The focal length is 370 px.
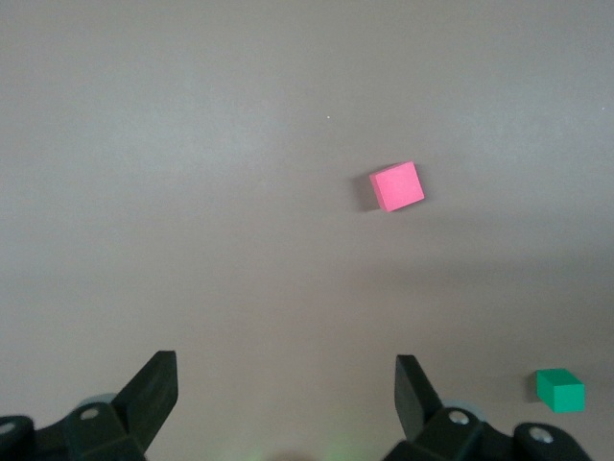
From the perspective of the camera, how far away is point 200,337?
26.23 inches

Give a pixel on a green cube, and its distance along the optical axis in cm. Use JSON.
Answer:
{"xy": [559, 390], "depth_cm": 61.3}

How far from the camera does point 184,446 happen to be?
703mm

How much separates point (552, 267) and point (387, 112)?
1.261ft

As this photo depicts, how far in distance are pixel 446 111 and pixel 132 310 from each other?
0.633 m

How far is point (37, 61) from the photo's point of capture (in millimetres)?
595

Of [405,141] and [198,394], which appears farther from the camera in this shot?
[198,394]

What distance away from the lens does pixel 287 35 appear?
57.8 cm

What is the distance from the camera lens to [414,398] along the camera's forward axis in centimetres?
12.1

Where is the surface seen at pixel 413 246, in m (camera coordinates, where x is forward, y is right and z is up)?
(0.629, 0.176, -0.020)

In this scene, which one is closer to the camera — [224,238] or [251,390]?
[224,238]

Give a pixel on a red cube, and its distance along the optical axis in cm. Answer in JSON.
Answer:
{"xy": [397, 185], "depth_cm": 55.8}

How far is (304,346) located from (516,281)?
384mm

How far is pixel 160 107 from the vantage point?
602 millimetres

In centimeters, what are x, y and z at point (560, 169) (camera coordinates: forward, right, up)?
(60.1, 40.9, 10.6)

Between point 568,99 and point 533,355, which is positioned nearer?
point 568,99

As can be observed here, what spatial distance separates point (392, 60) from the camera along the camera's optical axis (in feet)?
1.904

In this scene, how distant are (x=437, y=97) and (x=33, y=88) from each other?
2.152 feet

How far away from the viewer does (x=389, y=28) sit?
57.2 cm
